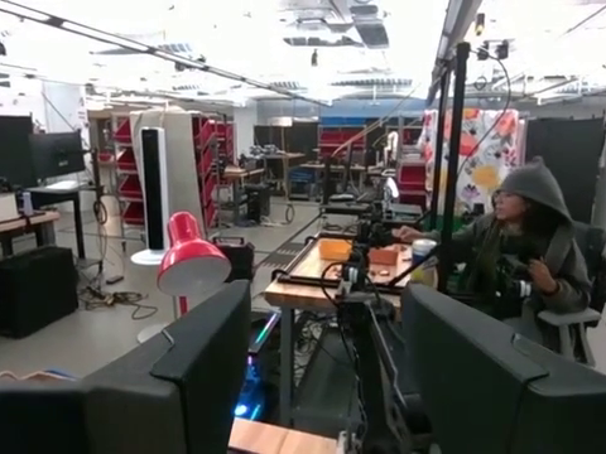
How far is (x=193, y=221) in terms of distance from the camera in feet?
2.424

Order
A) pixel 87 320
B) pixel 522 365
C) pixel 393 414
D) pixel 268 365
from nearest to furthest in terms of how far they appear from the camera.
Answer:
pixel 522 365, pixel 393 414, pixel 268 365, pixel 87 320

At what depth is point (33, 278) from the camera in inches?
125.87

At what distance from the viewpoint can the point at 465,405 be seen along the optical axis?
0.242 ft

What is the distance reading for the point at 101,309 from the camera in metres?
3.691

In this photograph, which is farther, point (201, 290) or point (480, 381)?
point (201, 290)

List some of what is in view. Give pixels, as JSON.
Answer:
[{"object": "seated person", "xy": [518, 252]}]

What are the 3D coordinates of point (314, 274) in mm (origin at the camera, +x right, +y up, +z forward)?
(58, -238, 2061)

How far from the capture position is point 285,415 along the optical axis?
1.931 metres

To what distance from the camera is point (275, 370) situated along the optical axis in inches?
83.63

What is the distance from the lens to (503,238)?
1700mm

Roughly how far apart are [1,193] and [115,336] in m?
1.542

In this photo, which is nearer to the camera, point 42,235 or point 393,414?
point 393,414

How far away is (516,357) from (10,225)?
13.275 ft

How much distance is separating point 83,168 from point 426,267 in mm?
4142

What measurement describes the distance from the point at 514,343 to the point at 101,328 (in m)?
3.788

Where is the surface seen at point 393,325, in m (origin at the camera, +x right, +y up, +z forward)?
(0.143, -0.158, 0.654)

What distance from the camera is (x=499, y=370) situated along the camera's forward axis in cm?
6.4
